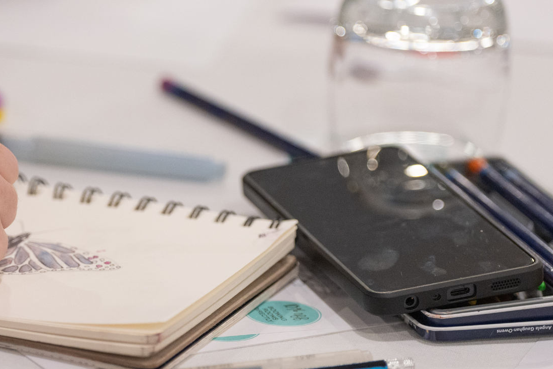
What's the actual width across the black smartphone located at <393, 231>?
It measures about 81 millimetres.
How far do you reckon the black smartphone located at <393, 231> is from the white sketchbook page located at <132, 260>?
~140 millimetres
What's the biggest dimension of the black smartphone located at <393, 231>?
Around 165 millimetres long.
